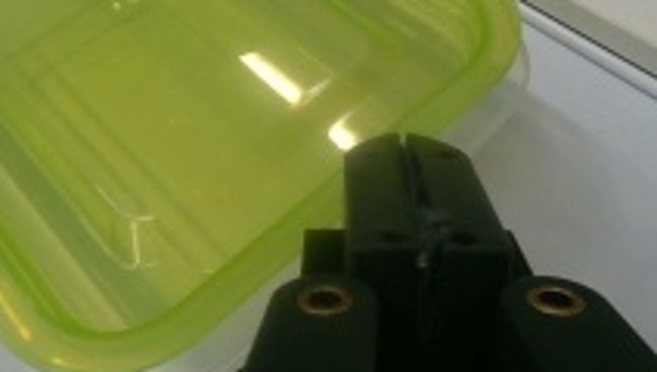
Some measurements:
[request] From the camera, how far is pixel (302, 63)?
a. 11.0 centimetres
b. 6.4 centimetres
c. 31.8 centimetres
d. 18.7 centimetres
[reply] d
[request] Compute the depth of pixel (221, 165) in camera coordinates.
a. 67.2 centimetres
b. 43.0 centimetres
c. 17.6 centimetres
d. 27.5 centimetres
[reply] c
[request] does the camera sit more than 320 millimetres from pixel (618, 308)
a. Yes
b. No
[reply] b
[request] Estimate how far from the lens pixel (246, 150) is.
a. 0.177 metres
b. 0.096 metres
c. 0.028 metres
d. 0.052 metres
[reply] a
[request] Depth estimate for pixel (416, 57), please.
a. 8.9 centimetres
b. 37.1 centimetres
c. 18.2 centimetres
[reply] c
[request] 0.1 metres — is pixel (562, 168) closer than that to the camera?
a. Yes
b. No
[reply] b
